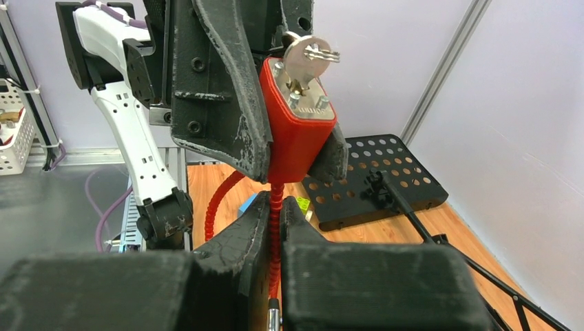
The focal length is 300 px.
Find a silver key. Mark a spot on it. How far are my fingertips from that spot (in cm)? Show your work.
Where the fingertips would meet: at (277, 199), depth ≈ 14.9 cm
Silver key: at (309, 55), depth ≈ 9.1 cm
Ahead = object depth - fingertip depth = 9.1 - 14.9 = -5.8 cm
Right of the fingertips ≈ 1.2 cm
Down from the fingertips ≈ -5.1 cm
Straight-line distance = √(ahead² + right² + down²) = √((-5.8)² + 1.2² + (-5.1)²) = 7.8 cm
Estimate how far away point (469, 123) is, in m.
0.801
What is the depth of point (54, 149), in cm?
68.7
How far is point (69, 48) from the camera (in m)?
0.406
